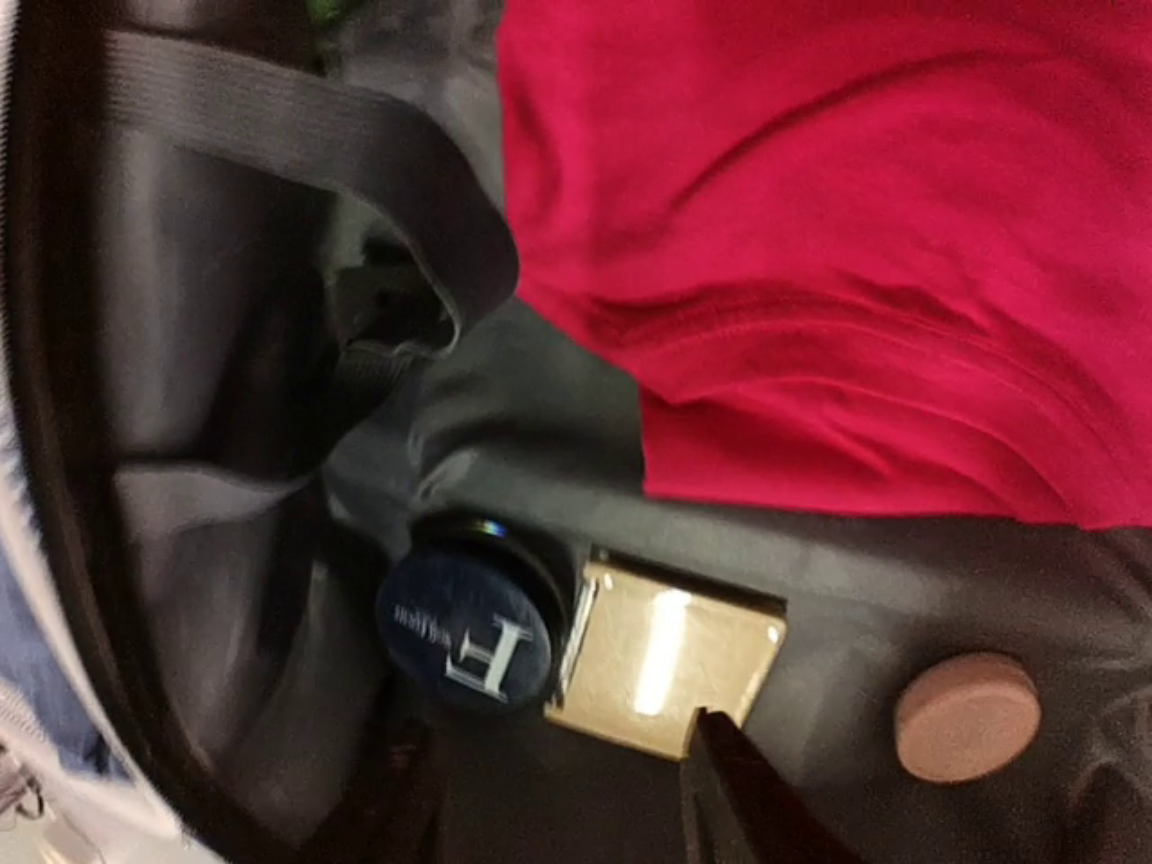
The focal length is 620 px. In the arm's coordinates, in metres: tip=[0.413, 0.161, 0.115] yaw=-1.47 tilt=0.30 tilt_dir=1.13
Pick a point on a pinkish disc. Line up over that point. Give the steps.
Pinkish disc: pixel (967, 715)
Going straight down, the gripper lands at: (646, 521)
Error right in the image: about 0.116 m
Error up in the image: about -0.063 m
Image right, in the arm's axes = (cos(yaw), sin(yaw)) = (cos(-1.47), sin(-1.47)) = (0.101, -0.995)
Image up, in the arm's axes = (-sin(yaw), cos(yaw)) = (0.995, 0.101)
Move = error right * image right + error up * image up = 0.116 * (0.101, -0.995) + (-0.063) * (0.995, 0.101) = (-0.051, -0.122) m
New position = tip + move = (0.413, 0.161) + (-0.051, -0.122) = (0.362, 0.039) m
Length of the move = sqrt((-0.051)^2 + (-0.122)^2) = 0.132 m
Lined up before the move (within 0.02 m)? 0.132 >= 0.02, so no
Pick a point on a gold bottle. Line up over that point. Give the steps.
Gold bottle: pixel (666, 657)
Going straight down, the gripper lands at: (646, 521)
Error right in the image: about 0.009 m
Error up in the image: about -0.049 m
Image right, in the arm's axes = (cos(yaw), sin(yaw)) = (cos(-1.47), sin(-1.47)) = (0.101, -0.995)
Image up, in the arm's axes = (-sin(yaw), cos(yaw)) = (0.995, 0.101)
Move = error right * image right + error up * image up = 0.009 * (0.101, -0.995) + (-0.049) * (0.995, 0.101) = (-0.048, -0.014) m
New position = tip + move = (0.413, 0.161) + (-0.048, -0.014) = (0.365, 0.147) m
Length of the move = sqrt((-0.048)^2 + (-0.014)^2) = 0.050 m
Lined up before the move (within 0.02 m)? 0.050 >= 0.02, so no
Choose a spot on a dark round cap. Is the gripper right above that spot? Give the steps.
Dark round cap: pixel (472, 630)
Going straight down, the gripper lands at: (646, 521)
Error right in the image: about -0.053 m
Error up in the image: about -0.040 m
Image right, in the arm's axes = (cos(yaw), sin(yaw)) = (cos(-1.47), sin(-1.47)) = (0.101, -0.995)
Image up, in the arm's axes = (-sin(yaw), cos(yaw)) = (0.995, 0.101)
Move = error right * image right + error up * image up = -0.053 * (0.101, -0.995) + (-0.040) * (0.995, 0.101) = (-0.045, 0.049) m
New position = tip + move = (0.413, 0.161) + (-0.045, 0.049) = (0.368, 0.210) m
Length of the move = sqrt((-0.045)^2 + 0.049^2) = 0.067 m
Lined up (within 0.02 m)? 0.067 >= 0.02, so no
